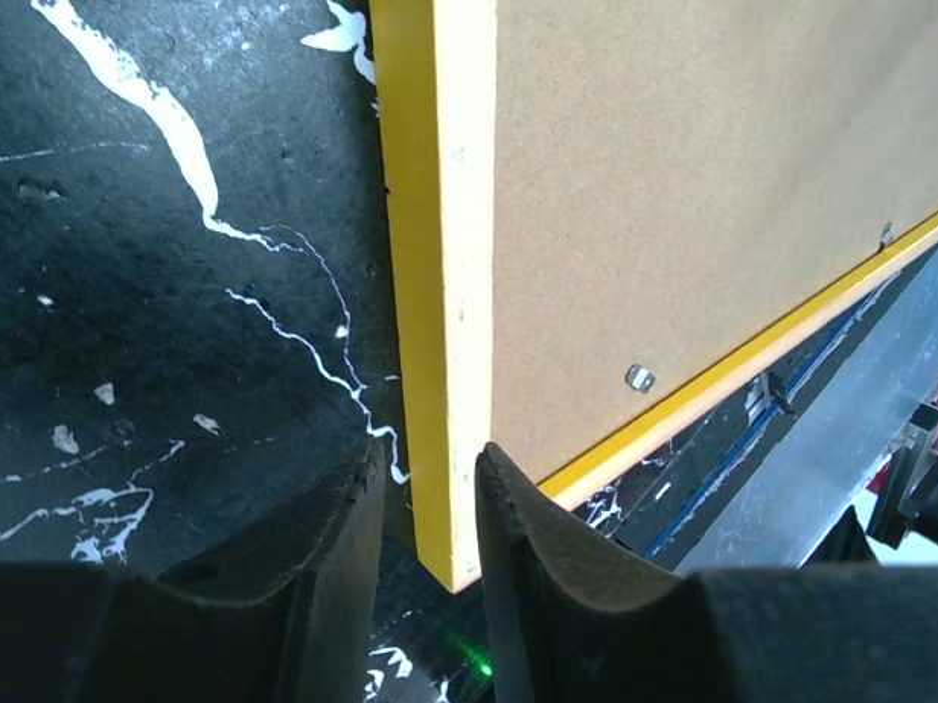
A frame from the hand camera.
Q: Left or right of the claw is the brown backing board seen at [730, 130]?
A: right
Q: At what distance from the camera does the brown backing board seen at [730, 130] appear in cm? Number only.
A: 20.1
